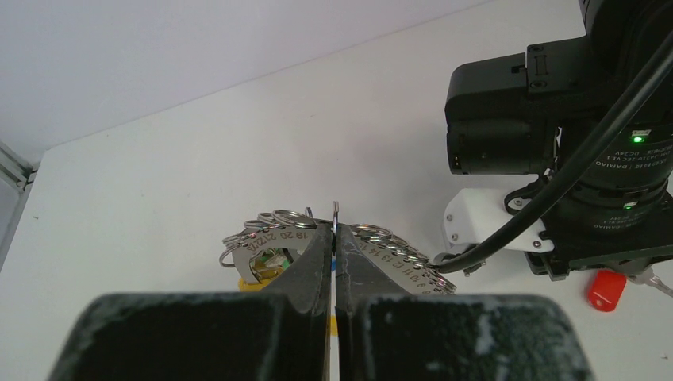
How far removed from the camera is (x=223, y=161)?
1.628 feet

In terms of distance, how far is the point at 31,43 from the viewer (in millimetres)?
491

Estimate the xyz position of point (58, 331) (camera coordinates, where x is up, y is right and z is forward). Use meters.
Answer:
(-0.143, -0.292, 0.352)

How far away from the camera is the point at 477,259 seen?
164 millimetres

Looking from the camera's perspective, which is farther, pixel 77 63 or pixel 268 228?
pixel 77 63

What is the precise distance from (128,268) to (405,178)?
0.34 meters

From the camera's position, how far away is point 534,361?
3.0 cm

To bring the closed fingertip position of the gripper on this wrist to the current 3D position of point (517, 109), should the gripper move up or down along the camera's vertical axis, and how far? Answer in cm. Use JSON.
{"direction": "up", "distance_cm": 6.2}

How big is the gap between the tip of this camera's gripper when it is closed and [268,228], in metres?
0.03

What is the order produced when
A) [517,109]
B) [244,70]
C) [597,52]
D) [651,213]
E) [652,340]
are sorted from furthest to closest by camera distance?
[244,70] > [652,340] > [651,213] > [517,109] > [597,52]

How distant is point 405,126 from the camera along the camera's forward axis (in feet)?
1.60

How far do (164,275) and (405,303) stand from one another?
40.8 centimetres

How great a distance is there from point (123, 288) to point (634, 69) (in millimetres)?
456

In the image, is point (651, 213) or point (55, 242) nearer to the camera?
point (651, 213)

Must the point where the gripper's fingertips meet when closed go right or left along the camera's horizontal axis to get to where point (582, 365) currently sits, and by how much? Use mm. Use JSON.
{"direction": "right", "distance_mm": 24}

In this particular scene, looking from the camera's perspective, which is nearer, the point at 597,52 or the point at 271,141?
the point at 597,52

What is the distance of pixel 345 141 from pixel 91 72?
425mm

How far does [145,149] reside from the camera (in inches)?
21.48

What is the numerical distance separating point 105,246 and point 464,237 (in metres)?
0.42

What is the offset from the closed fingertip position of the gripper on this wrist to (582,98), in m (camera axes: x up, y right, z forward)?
(0.063, 0.119, 0.013)

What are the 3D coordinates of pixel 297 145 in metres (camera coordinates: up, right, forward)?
(0.069, -0.060, 0.493)

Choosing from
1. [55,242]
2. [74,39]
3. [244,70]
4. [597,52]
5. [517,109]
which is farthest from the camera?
[244,70]

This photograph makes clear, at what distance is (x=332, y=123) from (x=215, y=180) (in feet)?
0.62

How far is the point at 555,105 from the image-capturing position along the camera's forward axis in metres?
0.17

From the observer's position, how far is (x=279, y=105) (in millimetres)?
569

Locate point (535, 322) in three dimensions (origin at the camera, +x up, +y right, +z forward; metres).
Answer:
(-0.012, 0.018, 0.032)

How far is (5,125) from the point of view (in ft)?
1.79
